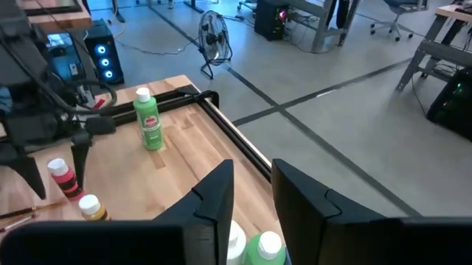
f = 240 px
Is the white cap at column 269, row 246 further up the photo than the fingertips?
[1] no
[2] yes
[1] no
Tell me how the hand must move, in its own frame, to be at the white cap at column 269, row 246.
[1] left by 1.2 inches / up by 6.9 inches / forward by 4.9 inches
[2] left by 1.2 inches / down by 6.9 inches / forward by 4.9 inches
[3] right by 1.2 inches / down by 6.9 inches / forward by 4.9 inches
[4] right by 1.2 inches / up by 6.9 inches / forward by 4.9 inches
[3] right by 1.2 inches / down by 6.9 inches / forward by 4.9 inches
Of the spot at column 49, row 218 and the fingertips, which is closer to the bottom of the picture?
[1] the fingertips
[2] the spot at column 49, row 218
[2] the spot at column 49, row 218
